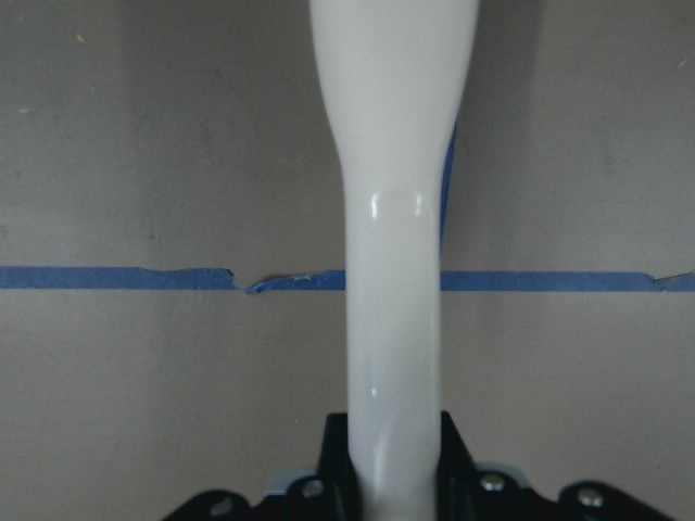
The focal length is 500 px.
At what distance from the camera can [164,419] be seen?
0.775 ft

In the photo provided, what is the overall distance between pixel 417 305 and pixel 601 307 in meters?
0.145

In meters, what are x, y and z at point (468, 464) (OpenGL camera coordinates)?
(0.030, -0.050, -0.124)

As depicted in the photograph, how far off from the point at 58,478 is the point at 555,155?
27.2 cm

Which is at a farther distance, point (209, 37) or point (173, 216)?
point (173, 216)

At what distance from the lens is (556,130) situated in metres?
0.199

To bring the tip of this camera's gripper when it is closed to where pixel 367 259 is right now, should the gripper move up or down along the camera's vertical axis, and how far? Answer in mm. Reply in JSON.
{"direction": "up", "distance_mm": 58}

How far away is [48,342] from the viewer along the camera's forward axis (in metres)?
0.215

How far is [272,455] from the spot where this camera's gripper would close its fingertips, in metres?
0.110

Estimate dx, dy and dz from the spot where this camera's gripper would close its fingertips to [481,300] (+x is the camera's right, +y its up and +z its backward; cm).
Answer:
(4.7, 4.1, -6.5)

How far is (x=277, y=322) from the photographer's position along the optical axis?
0.727 ft

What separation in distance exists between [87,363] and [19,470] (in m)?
0.074

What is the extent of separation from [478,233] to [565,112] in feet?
0.189

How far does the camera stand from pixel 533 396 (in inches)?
9.84

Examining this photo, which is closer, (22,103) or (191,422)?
(22,103)

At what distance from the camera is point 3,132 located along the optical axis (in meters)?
0.181

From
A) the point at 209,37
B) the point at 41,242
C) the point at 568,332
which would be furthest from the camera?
the point at 568,332

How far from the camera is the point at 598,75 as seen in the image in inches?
7.55

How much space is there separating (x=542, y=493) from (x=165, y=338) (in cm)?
21.7

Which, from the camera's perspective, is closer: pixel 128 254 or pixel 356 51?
pixel 356 51

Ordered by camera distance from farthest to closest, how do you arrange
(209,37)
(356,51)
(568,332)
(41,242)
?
(568,332) → (41,242) → (209,37) → (356,51)

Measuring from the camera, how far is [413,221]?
129 mm

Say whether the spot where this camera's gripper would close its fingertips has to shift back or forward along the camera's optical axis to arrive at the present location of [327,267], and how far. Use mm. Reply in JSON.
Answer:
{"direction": "forward", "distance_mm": 53}

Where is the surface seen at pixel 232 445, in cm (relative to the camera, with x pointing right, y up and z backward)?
(-5.7, -8.9, -24.6)

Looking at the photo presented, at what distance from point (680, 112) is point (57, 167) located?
0.797 ft

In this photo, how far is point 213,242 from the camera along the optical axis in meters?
0.205

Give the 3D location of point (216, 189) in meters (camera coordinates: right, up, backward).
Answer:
(-0.051, 0.028, -0.196)
